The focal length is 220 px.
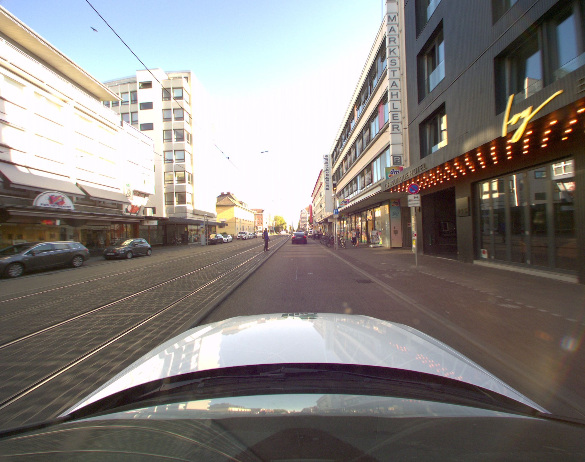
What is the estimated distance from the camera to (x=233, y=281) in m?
6.62

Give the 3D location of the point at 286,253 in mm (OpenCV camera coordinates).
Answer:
(-709, 1674, 15307)

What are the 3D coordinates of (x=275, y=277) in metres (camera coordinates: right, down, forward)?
(-0.71, 1.59, 7.37)

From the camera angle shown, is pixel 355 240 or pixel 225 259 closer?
pixel 225 259

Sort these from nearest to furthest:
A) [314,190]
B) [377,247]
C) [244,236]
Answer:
[377,247] → [244,236] → [314,190]

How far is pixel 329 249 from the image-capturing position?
17618mm

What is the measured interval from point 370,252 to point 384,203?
4.45 m

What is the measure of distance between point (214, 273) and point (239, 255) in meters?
6.32

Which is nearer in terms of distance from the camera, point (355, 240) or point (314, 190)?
point (355, 240)

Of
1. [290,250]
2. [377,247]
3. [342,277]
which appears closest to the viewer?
[342,277]

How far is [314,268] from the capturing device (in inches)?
365

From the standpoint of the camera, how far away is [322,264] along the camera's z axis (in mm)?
10435

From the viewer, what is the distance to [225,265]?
10.2 m

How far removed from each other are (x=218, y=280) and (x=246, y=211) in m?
66.4

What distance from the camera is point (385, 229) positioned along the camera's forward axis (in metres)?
16.0

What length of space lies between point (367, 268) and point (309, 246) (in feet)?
47.9

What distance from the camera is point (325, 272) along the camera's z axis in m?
8.35

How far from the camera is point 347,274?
7.88 metres

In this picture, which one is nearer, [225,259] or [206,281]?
[206,281]

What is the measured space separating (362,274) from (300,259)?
15.6 ft

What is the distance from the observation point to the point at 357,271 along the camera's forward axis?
27.4 ft

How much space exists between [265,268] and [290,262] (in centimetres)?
225

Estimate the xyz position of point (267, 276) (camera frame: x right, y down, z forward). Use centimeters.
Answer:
(-100, 161, 757)
